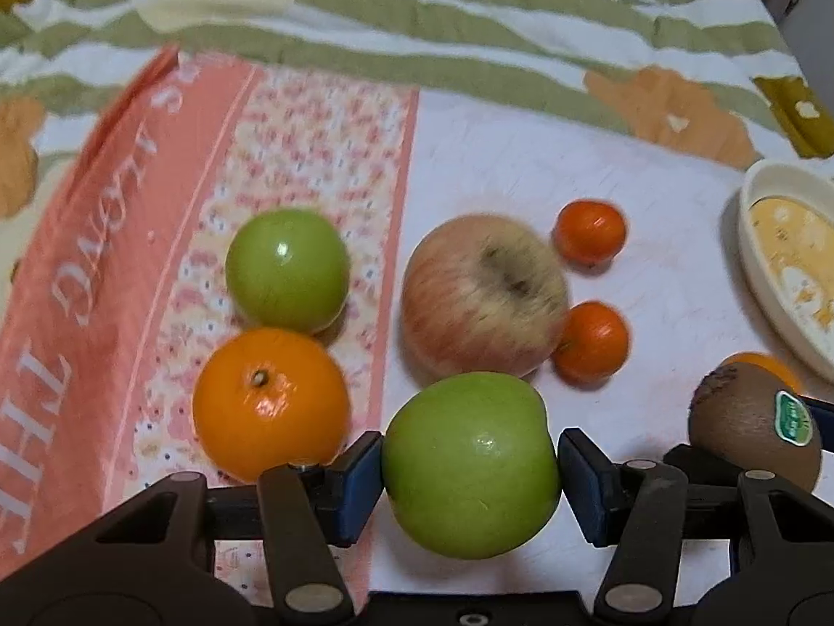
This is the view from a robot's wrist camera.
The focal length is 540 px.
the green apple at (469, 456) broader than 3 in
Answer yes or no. no
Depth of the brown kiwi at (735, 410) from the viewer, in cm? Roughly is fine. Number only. 16
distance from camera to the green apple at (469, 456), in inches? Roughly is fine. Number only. 5
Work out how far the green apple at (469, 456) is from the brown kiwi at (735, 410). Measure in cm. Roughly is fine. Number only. 9
